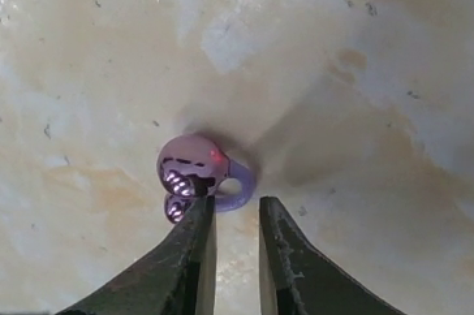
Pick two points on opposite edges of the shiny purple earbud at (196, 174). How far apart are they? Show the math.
Real size ≈ 2.2 cm
Edge pixels: (162, 183), (240, 165)
Size in the image = sqrt((240 - 162)^2 + (183 - 165)^2) = 80 px
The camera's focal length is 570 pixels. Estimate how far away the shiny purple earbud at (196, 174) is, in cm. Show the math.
Depth = focal length * real size / size in the image = 570 * 2.2 / 80 = 15.7 cm
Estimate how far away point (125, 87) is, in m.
0.157
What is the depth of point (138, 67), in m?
0.153
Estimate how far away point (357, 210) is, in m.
0.150
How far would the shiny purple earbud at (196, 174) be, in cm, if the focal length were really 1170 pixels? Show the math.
Depth = focal length * real size / size in the image = 1170 * 2.2 / 80 = 32.2 cm
